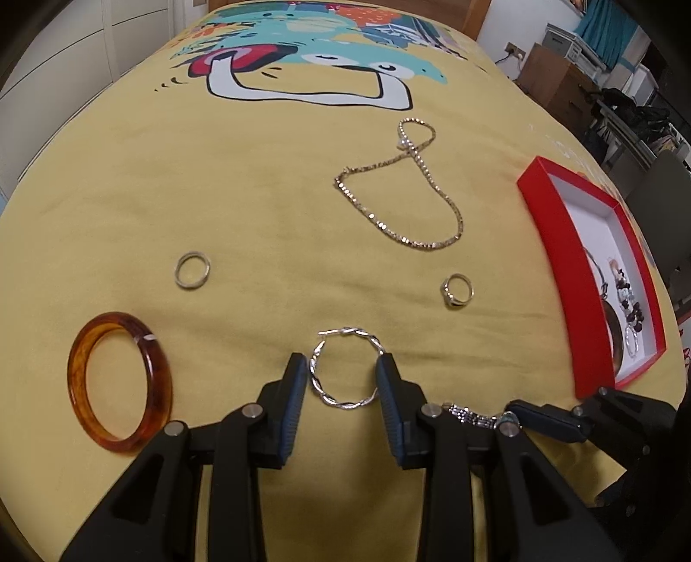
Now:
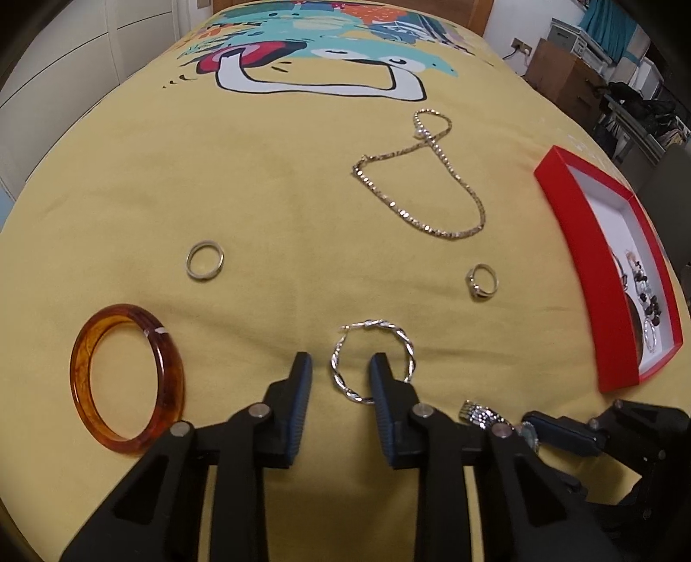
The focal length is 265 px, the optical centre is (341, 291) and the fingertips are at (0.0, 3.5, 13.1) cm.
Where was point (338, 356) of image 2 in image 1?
[317, 361]
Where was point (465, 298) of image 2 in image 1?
[440, 306]
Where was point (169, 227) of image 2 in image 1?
[159, 235]
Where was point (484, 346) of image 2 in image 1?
[459, 351]
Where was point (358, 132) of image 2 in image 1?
[342, 142]
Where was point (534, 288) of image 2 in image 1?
[510, 296]
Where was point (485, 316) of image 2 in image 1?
[460, 323]
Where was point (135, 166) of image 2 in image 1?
[127, 172]
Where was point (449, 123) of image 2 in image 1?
[433, 133]
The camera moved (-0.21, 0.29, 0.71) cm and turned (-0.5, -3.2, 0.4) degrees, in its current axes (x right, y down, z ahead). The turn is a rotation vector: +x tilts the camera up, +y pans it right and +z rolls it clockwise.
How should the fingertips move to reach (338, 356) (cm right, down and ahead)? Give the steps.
Match in image 1: (317, 361)
Lens distortion: small
Corrected for the turn = (317, 361) rotated by (0.5, 3.2, -0.4) degrees = (332, 358)
Shift in x = 332 - 338 = -6 px, too small to triangulate
Depth by eye ~ 10.9 cm
Right of the camera = (x - centre x) * depth / focal length = (338 - 341) * 10.9 / 265 = -0.1 cm
Down from the camera = (y - centre y) * depth / focal length = (356 - 291) * 10.9 / 265 = 2.7 cm
Offset = (right, down, depth) - fingertips = (-0.1, 2.7, 10.9) - (0.0, 3.5, 13.1) = (-0.1, -0.8, -2.2) cm
Between the fingers? maybe
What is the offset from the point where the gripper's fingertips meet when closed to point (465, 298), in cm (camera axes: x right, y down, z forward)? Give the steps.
Match in image 1: (440, 306)
Lens distortion: small
Corrected for the turn = (440, 306) rotated by (0.5, 3.2, -0.4) degrees = (457, 303)
Shift in x = 457 - 465 = -8 px, too small to triangulate
Depth by eye ~ 12.5 cm
Right of the camera ~ 6.3 cm
Down from the camera ~ 0.4 cm
Offset = (right, down, depth) - fingertips = (6.3, 0.4, 12.5) - (0.0, 3.5, 13.1) = (6.3, -3.1, -0.6) cm
Between the fingers? no
